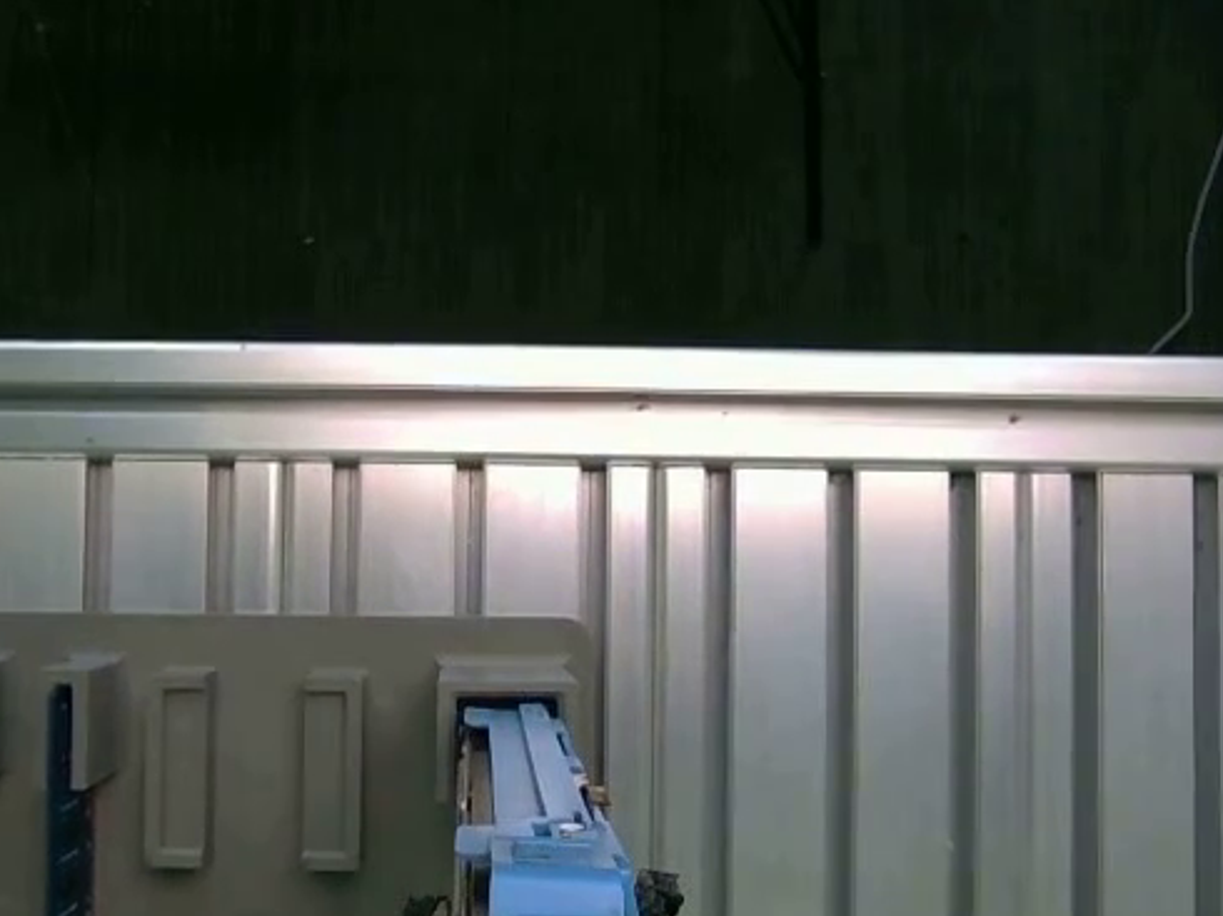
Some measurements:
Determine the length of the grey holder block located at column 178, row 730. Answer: 2.4 inches
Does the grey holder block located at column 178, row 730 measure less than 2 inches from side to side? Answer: yes
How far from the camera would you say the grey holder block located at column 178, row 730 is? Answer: 11.8 inches
